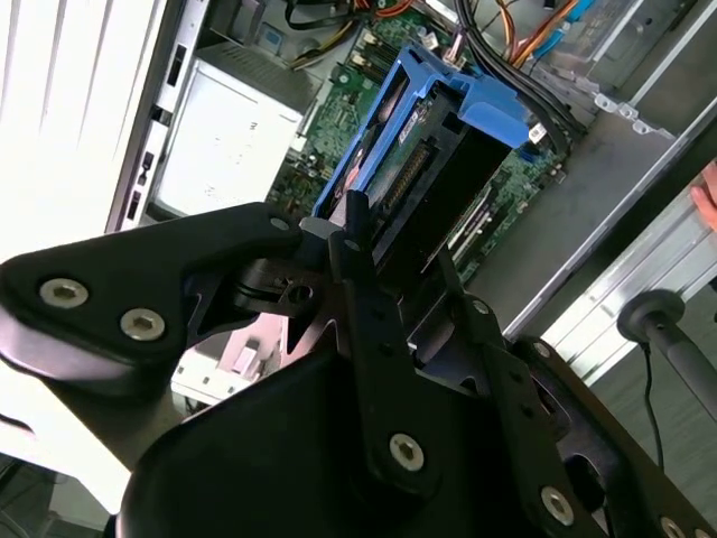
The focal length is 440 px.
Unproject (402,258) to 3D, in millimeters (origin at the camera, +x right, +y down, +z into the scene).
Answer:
(14, -3, 140)

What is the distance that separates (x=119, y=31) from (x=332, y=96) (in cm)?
21.5

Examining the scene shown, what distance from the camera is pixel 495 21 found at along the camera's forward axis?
411mm

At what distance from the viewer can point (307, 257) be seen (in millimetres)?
114

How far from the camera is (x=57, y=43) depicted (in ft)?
1.416

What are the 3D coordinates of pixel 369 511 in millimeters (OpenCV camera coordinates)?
(2, 35, 62)

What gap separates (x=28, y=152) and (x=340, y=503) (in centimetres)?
58.6

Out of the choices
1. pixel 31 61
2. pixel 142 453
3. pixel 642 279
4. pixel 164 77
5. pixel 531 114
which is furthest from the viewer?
pixel 642 279

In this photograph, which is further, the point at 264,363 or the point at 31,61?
the point at 264,363

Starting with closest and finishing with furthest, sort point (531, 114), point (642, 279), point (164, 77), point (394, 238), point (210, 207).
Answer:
point (394, 238) → point (164, 77) → point (210, 207) → point (531, 114) → point (642, 279)

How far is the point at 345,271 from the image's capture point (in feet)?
0.334

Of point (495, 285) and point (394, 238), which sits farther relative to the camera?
point (495, 285)

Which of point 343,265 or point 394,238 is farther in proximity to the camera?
point 394,238

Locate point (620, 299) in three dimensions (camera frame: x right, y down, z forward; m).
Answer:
(0.337, 0.043, 0.565)

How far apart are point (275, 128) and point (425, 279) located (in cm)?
21.5

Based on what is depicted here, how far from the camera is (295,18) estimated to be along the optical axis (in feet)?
1.329

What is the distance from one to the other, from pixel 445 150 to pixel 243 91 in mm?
218

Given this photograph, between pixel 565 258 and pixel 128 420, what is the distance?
1.173 ft

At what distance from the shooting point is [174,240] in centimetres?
8.8

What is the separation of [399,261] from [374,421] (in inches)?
3.06

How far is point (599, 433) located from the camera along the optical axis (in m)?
0.098

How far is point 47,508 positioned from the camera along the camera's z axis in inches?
85.26

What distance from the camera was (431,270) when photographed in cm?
14.0
